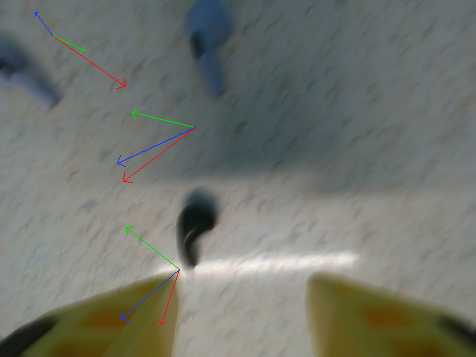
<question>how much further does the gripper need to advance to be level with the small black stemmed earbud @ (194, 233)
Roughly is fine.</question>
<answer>about 33 mm</answer>
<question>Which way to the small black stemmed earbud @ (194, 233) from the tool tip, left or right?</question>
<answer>left</answer>
